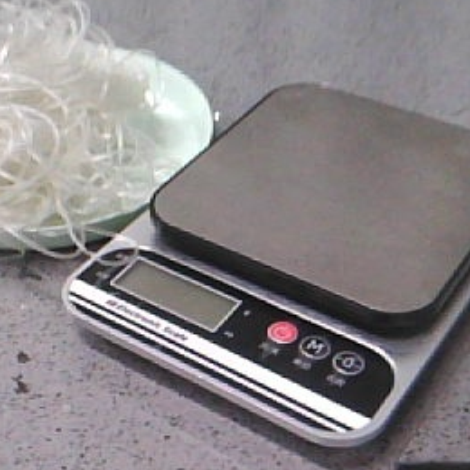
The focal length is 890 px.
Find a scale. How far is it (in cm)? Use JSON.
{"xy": [302, 268], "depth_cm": 37.7}
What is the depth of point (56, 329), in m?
0.40
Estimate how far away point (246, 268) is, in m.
0.39
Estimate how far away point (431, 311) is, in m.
0.36
